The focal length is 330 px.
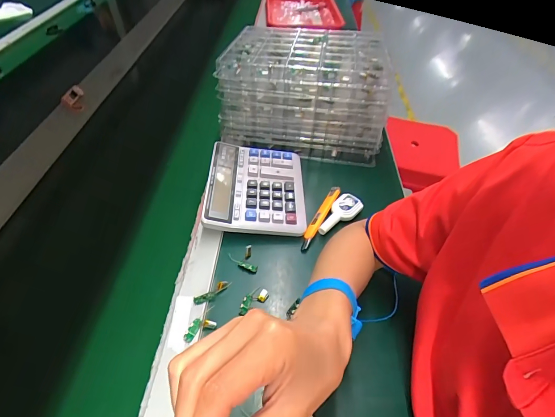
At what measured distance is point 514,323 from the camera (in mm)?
213

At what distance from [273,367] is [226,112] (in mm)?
499

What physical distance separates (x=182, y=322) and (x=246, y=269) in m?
0.107

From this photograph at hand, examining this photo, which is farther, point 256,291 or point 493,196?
point 256,291

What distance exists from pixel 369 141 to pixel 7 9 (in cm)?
128.2

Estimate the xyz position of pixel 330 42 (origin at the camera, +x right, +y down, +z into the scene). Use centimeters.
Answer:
(9.9, -30.9, 61.1)

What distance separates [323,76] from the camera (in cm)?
52.6

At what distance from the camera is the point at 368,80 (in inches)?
20.83

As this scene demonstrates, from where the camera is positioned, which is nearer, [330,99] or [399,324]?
[399,324]

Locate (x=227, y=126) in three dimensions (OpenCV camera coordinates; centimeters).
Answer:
(-9.2, -15.1, 60.3)

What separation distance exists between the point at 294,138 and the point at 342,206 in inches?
6.58

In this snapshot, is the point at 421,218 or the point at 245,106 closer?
the point at 421,218

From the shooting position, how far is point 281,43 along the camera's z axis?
2.001ft

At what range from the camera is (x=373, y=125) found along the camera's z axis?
56.5cm

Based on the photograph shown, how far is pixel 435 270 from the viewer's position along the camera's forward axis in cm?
31.3

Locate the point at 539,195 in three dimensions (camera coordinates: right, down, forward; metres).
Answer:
(0.194, -0.010, 0.243)

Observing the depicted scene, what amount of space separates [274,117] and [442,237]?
0.371 m

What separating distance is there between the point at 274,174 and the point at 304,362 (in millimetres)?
387

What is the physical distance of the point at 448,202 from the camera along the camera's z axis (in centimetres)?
30.1

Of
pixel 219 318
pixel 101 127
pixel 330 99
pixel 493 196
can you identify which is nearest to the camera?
pixel 493 196

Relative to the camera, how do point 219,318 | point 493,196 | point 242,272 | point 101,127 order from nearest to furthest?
point 493,196 < point 219,318 < point 242,272 < point 101,127

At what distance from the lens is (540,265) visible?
21.4cm

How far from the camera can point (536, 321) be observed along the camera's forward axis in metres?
0.205
